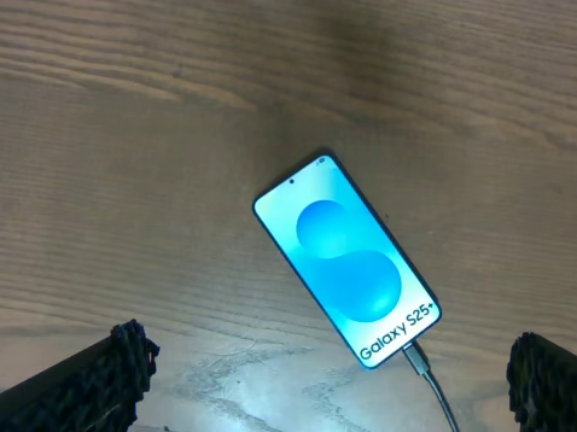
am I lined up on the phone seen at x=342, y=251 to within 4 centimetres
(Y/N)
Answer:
N
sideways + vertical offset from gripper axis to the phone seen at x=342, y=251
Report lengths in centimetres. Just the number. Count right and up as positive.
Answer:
(0.9, -8.2)
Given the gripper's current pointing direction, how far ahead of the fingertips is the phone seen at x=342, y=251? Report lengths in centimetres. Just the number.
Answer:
18.6
